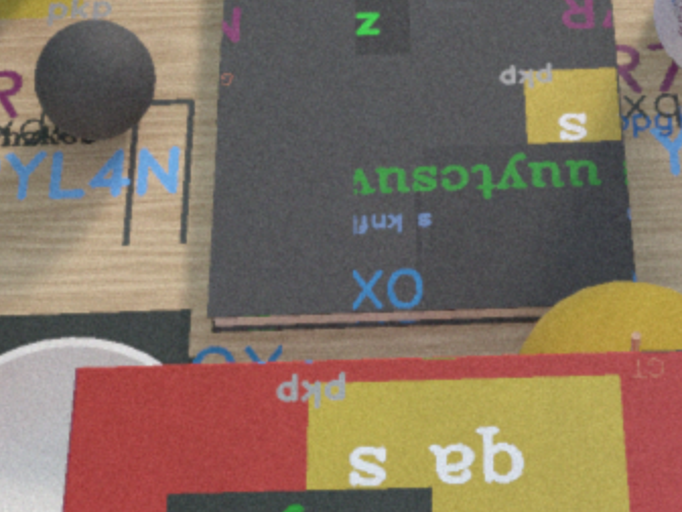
**Question:** Looking at this photo, what's the depth of the ball at (94, 80)?
(A) 173.6 centimeters
(B) 105.1 centimeters
(C) 63.6 centimeters
**Answer:** C

**Question:** Looking at this photo, what's the depth of pixel (264, 181)?
(A) 64.2 centimeters
(B) 16.7 centimeters
(C) 32.7 centimeters
(D) 125.8 centimeters
**Answer:** A

**Question:** Looking at this photo, what's the depth of the book at (417, 84)?
(A) 45.9 centimeters
(B) 65.6 centimeters
**Answer:** B

**Question:** Looking at this photo, what's the depth of pixel (512, 332)?
(A) 28.5 centimeters
(B) 13.2 centimeters
(C) 134.0 centimeters
(D) 61.8 centimeters
**Answer:** D

**Question:** Looking at this photo, what's the depth of pixel (307, 15)?
(A) 31.8 centimeters
(B) 67.5 centimeters
(C) 15.0 centimeters
**Answer:** B

**Question:** Looking at this photo, what's the depth of pixel (443, 5)?
(A) 120.6 centimeters
(B) 67.2 centimeters
**Answer:** B

**Question:** What's the distance to pixel (210, 189) from the camera position?
(A) 41.3 centimeters
(B) 165.4 centimeters
(C) 65.6 centimeters
(D) 104.1 centimeters
**Answer:** C

